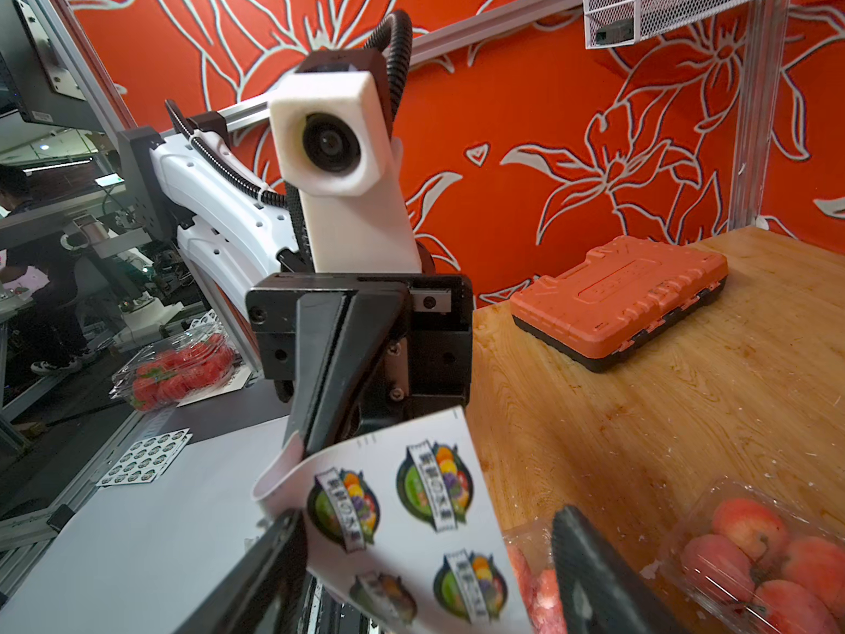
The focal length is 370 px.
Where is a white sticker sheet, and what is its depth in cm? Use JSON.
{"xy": [408, 553], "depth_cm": 8.5}
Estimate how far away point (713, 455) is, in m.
0.361
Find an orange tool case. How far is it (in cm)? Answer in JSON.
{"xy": [597, 309], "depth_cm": 51.5}
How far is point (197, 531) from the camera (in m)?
0.463
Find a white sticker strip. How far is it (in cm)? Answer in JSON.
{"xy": [328, 478], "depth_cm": 8.8}
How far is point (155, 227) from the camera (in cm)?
39.0
